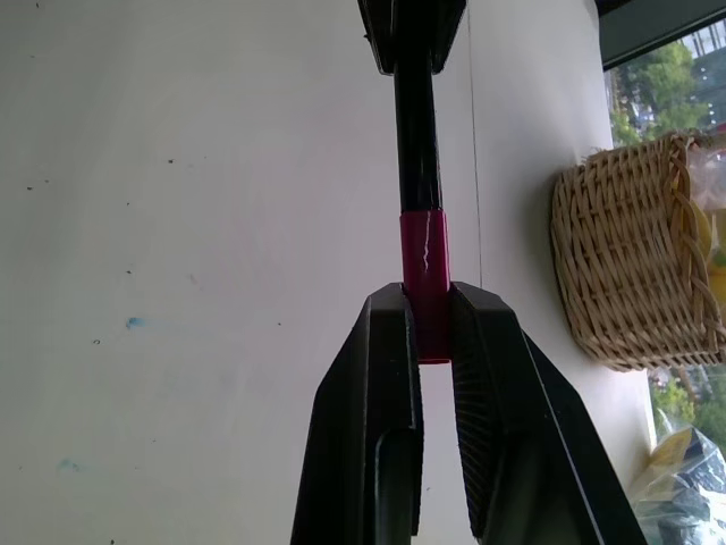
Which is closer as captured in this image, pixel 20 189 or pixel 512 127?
pixel 20 189

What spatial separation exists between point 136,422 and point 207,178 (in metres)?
0.085

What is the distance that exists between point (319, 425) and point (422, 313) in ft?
0.126

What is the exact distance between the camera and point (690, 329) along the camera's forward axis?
0.324 m

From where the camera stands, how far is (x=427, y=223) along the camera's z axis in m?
0.097

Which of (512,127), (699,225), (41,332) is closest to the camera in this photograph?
(41,332)

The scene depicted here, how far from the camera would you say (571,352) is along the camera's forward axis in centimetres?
37.3

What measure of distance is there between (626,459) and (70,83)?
1.671 feet

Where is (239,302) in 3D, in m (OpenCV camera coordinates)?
(-0.043, 0.011, 0.163)

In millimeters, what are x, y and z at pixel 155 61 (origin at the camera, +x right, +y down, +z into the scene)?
(-71, -74, 156)

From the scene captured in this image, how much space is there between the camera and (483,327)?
0.075 metres

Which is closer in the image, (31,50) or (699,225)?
(31,50)

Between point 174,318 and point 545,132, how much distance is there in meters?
0.413

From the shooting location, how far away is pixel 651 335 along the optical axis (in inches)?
13.57

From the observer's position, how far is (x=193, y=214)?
156 millimetres

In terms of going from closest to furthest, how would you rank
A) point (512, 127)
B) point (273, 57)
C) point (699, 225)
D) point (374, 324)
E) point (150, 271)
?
1. point (374, 324)
2. point (150, 271)
3. point (273, 57)
4. point (699, 225)
5. point (512, 127)

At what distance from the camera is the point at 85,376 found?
0.123 m

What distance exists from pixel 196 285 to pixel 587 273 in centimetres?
31.9

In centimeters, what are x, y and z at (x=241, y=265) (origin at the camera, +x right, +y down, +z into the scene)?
(-4.3, -0.3, 16.6)

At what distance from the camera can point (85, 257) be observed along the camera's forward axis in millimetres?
128

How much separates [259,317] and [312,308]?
26mm

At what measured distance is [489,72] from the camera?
1.232ft

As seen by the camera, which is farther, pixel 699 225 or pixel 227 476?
pixel 699 225
